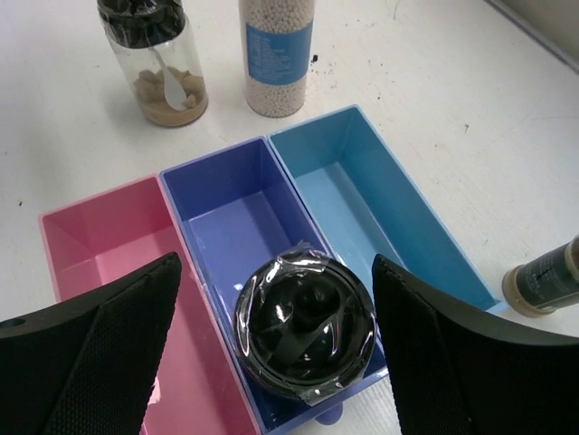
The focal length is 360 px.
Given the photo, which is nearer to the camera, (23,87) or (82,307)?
(82,307)

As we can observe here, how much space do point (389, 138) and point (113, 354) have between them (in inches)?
12.16

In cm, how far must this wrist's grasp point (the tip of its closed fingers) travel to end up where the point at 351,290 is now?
3.6

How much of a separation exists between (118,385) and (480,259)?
0.927 feet

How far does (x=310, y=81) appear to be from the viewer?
369mm

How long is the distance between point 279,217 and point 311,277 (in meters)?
0.133

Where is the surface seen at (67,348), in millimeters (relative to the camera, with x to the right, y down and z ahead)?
(-47, 27, 74)

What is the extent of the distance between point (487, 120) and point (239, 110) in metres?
0.251

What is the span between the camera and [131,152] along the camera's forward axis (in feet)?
1.048

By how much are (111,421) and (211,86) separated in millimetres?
329

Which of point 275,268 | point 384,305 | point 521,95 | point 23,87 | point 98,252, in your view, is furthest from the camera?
point 521,95

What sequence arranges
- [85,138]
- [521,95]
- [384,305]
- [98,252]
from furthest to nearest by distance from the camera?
[521,95] > [85,138] > [98,252] > [384,305]

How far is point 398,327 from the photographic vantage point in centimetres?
11.3

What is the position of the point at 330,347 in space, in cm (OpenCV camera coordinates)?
(1.7, 5.0, 14.3)

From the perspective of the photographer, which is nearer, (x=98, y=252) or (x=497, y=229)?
(x=98, y=252)

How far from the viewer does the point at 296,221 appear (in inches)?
9.51

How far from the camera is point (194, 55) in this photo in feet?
0.973

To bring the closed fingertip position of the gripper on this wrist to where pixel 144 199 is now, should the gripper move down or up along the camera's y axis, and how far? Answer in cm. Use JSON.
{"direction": "up", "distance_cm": 3.2}

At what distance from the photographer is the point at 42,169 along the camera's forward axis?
1.010ft

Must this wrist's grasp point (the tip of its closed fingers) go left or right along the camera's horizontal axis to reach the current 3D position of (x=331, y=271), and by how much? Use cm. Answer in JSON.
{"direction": "right", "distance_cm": 2.5}

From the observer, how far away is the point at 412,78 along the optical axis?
14.88 inches

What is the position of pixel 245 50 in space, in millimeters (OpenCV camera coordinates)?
(-37, -143, 292)

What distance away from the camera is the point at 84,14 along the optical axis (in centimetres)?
39.9

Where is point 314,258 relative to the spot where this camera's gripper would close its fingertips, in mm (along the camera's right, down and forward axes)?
(18, 0, 13)

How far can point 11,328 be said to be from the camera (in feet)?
0.231

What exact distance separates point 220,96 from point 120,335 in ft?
0.987
